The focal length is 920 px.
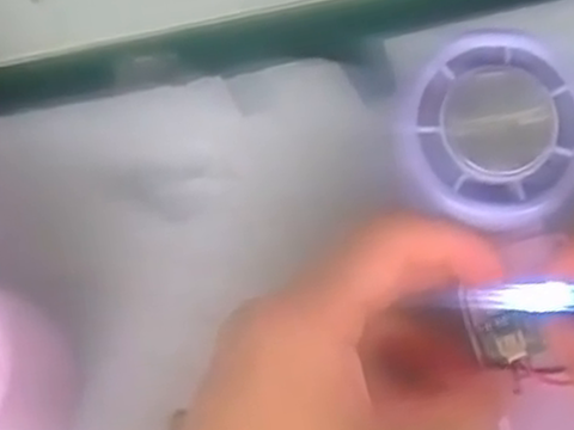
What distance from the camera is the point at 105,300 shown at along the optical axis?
0.298 m

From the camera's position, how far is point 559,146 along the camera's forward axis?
0.817ft

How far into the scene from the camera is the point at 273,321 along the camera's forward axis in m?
0.227

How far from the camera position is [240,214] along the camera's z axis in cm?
30.8

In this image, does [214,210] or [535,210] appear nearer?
[535,210]

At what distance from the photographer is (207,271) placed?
30.4 centimetres

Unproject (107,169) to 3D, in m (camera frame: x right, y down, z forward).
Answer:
(-0.058, -0.015, 0.309)

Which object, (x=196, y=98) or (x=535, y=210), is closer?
(x=535, y=210)

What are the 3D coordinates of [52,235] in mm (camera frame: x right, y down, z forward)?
(-72, 7, 299)

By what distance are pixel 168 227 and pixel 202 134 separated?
0.111 ft

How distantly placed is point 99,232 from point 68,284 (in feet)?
0.063

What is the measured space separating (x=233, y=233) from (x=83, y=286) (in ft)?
0.163

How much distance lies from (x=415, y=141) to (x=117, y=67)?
0.410 ft

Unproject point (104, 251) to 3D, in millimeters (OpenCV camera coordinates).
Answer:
(-57, 12, 301)

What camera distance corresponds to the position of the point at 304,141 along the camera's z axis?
31.2cm

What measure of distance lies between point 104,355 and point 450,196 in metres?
0.122

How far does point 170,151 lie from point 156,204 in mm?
19

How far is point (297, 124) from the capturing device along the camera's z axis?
1.029 feet

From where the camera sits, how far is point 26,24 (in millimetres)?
341

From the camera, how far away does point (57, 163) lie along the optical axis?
1.005 feet
